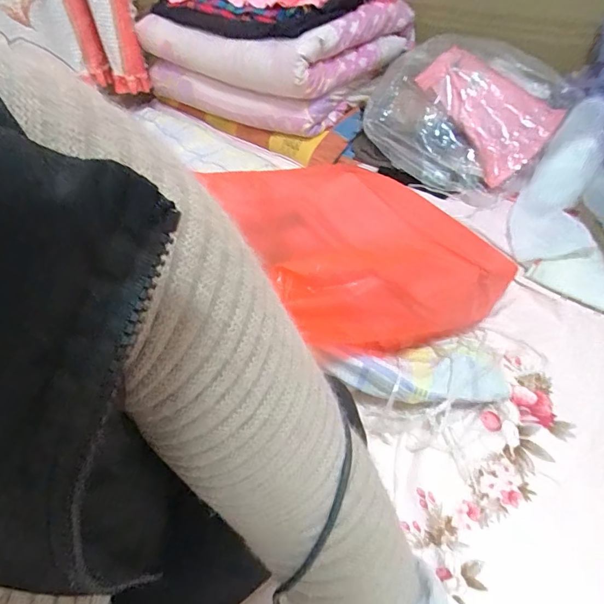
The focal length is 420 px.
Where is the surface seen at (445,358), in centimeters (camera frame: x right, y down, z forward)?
(19.4, 7.6, 56.9)

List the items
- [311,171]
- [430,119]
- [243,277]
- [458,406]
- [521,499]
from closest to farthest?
[243,277]
[521,499]
[458,406]
[311,171]
[430,119]

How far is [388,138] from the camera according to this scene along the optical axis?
0.983 m

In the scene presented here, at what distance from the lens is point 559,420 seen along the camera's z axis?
547 millimetres

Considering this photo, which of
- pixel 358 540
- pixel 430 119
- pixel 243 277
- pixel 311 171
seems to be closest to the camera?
pixel 243 277

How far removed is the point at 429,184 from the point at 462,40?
1.203ft

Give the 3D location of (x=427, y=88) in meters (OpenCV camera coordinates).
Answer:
(0.275, -0.469, 0.927)

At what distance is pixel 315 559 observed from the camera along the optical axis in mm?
252

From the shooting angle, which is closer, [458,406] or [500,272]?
[458,406]

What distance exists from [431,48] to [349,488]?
40.30 inches

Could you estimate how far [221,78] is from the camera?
3.616 feet

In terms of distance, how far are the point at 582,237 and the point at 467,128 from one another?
0.329 meters

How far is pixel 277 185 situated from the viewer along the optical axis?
74.3 centimetres

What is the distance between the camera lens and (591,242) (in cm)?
72.1

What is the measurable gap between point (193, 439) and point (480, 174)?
88.6cm

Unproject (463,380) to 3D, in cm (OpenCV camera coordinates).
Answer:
(21.0, 10.2, 54.7)

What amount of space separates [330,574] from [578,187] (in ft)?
2.739

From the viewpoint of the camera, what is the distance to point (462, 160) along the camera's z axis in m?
0.901

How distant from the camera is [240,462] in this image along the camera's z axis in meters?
0.203

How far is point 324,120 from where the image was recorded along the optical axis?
1029 millimetres

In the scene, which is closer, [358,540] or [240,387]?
[240,387]

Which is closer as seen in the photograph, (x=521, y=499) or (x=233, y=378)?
(x=233, y=378)

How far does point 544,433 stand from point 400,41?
99.1 cm
